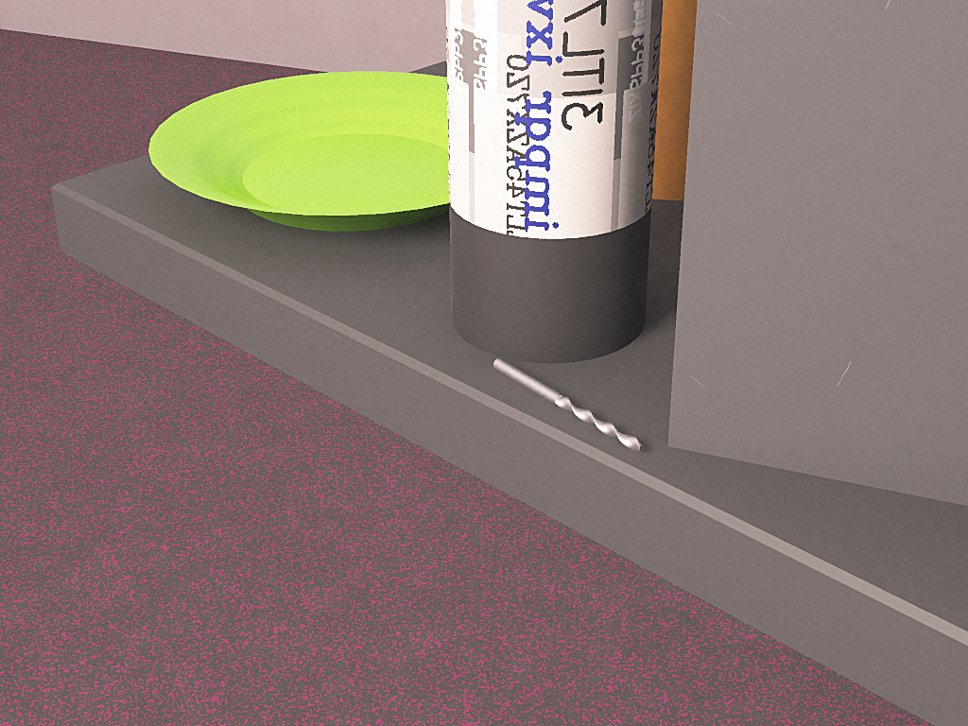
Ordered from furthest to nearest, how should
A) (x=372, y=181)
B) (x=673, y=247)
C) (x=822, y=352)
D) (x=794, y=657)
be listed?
(x=794, y=657), (x=372, y=181), (x=673, y=247), (x=822, y=352)

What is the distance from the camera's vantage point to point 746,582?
1.234ft

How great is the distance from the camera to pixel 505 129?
410mm

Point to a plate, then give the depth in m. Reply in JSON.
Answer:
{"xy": [317, 149], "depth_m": 0.581}

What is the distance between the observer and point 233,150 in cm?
57.0

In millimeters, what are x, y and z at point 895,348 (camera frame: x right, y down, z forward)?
(100, -4, 365)

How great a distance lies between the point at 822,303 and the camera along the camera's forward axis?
1.203ft

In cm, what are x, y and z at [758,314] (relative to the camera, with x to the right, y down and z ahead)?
(6.8, -1.2, 37.4)

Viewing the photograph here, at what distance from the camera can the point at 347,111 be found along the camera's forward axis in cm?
60.2

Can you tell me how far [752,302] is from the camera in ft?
1.22

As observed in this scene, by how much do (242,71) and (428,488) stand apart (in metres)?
1.87

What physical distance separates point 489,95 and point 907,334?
0.421ft

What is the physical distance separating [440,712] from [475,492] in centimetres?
43.7

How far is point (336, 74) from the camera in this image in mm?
614

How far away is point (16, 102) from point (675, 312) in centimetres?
323.6

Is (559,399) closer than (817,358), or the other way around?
(817,358)

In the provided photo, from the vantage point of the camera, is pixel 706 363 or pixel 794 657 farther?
pixel 794 657

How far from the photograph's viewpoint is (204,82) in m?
3.56
